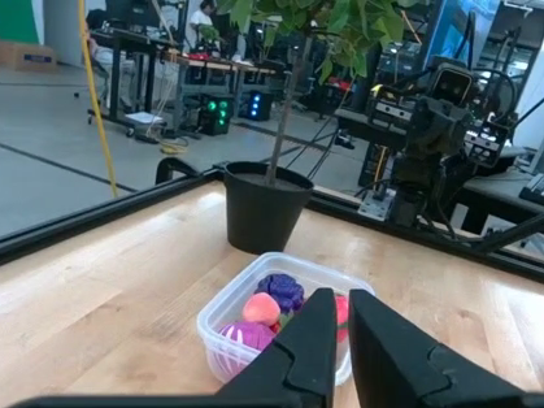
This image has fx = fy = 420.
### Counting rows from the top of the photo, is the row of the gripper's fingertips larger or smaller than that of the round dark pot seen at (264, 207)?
larger

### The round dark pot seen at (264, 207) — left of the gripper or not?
yes

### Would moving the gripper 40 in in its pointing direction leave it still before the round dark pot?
no

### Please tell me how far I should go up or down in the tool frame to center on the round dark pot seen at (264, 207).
3.5 in down

